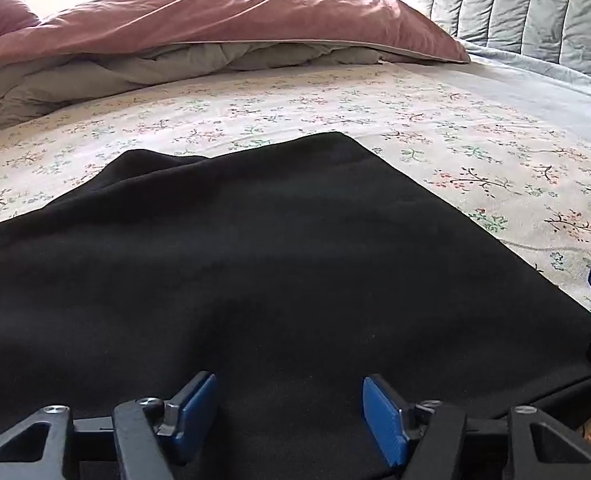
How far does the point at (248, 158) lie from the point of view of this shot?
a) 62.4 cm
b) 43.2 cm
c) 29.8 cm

c

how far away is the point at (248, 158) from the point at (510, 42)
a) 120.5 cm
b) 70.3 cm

a

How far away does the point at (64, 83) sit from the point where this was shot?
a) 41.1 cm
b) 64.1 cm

b

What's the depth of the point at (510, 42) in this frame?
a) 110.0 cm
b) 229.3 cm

a

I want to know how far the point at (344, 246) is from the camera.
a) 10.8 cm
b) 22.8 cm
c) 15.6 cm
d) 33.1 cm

b

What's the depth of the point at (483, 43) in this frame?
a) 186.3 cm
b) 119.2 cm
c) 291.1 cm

b

